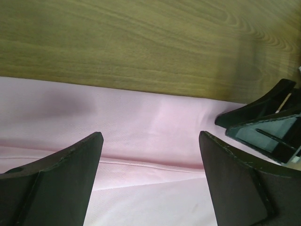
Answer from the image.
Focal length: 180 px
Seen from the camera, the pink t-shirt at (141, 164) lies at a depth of 202 millimetres.
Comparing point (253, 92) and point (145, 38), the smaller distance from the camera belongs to point (145, 38).
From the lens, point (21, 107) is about 140 millimetres away.
